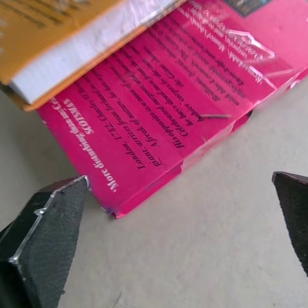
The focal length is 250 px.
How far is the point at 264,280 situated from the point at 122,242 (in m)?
0.089

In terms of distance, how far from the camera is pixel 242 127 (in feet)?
0.612

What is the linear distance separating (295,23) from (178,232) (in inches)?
6.84

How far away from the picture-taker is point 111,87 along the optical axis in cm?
17.7

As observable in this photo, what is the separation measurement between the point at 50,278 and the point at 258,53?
18.2cm

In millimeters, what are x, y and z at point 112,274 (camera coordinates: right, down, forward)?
(-26, 75, 156)

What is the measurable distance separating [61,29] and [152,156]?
0.091 metres

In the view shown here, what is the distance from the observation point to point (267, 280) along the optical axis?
0.489 feet

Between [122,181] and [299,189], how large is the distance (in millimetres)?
97

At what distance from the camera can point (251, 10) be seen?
0.191 m

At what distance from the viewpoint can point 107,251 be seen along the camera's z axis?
161 mm

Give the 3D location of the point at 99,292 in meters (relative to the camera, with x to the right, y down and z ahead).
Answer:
(-0.033, 0.084, 0.153)

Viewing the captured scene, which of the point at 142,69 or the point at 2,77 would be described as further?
the point at 142,69

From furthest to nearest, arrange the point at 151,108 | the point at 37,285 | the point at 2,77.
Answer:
the point at 151,108
the point at 2,77
the point at 37,285

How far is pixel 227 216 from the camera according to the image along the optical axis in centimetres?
16.3

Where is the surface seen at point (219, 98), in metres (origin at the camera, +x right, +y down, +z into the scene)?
(0.043, -0.037, 0.167)

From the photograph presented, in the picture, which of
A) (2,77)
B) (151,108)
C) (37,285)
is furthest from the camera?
(151,108)

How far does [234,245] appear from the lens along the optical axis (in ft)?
0.515

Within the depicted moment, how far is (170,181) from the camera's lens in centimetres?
17.6

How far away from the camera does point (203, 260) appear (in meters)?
0.155

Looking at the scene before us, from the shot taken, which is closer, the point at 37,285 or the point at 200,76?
the point at 37,285

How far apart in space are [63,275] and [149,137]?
10.0cm
